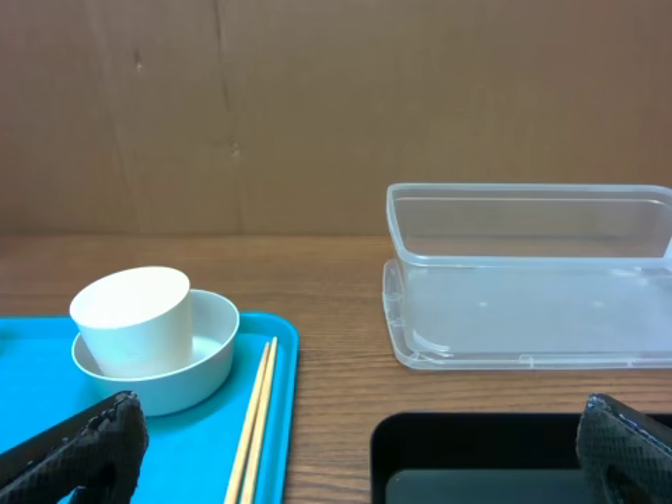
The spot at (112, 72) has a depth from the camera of 56 centimeters.
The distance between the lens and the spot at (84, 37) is 54 centimeters.
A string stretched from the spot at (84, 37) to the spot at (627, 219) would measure 66 centimeters.
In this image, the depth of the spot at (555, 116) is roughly 56 centimeters.
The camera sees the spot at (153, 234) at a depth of 66 centimeters.
